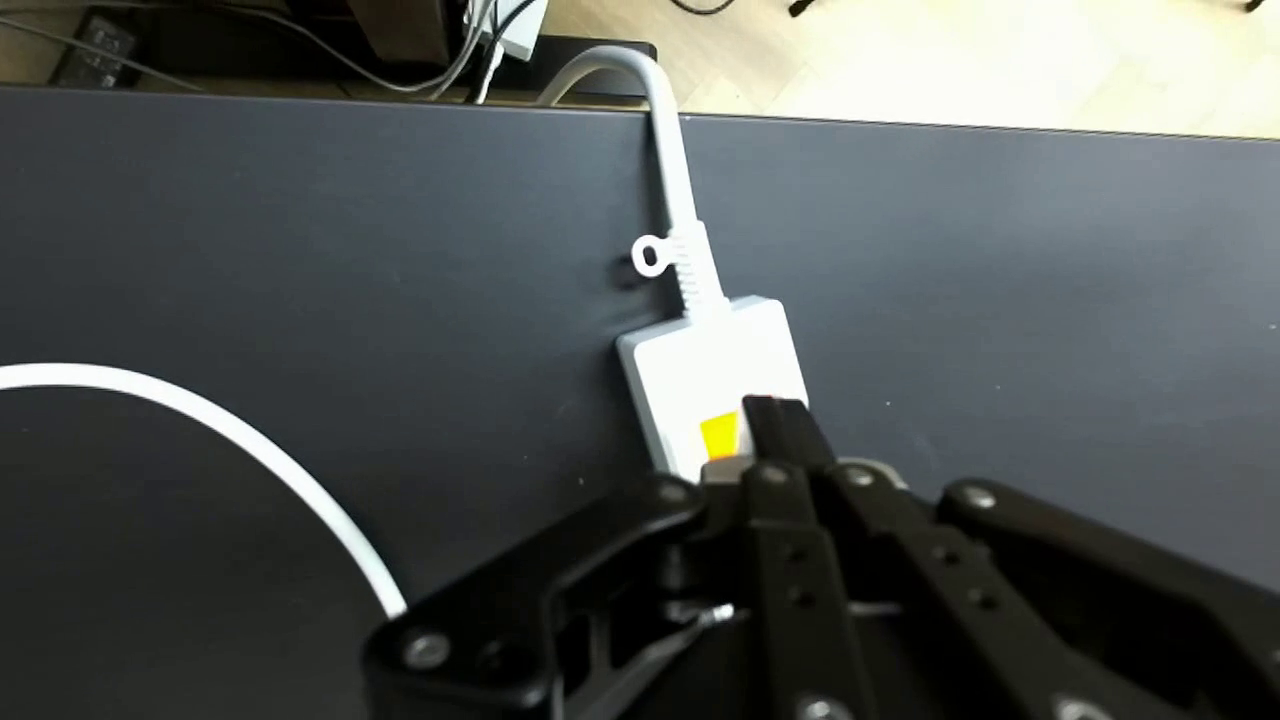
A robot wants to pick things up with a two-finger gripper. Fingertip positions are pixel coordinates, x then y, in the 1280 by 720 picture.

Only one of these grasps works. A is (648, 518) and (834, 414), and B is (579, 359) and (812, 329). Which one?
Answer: B

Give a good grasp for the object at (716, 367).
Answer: [[604, 288], [732, 250]]

